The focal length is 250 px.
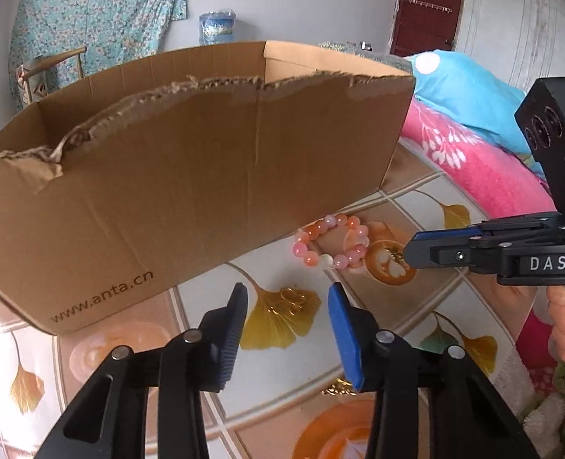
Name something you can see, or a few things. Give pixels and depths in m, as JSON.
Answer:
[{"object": "cardboard box", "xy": [189, 178], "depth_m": 0.096}, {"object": "small gold earring", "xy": [291, 302], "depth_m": 0.137}, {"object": "pink flowered blanket", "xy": [476, 161], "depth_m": 0.266}]

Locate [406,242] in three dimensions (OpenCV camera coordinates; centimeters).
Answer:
(9.8, 1.0, 17.7)

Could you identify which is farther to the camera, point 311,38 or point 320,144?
point 311,38

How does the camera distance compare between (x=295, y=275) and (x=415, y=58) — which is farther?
(x=415, y=58)

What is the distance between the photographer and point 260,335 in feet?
0.40

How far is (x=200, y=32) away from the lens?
47.50 inches

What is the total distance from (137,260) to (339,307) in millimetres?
98

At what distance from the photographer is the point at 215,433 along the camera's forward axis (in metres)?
0.08

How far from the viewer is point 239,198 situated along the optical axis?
0.403ft

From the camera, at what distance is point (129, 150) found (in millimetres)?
71

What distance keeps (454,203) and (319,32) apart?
2219 millimetres

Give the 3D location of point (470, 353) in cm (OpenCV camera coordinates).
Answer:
(12.4, 8.2, 11.1)

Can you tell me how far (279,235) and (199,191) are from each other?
0.250 feet

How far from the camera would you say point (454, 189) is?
0.23 metres

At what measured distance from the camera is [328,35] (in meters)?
1.69

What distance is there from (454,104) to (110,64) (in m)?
1.89

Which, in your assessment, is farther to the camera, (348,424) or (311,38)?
(311,38)

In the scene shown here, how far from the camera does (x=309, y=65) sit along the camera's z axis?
0.22 m
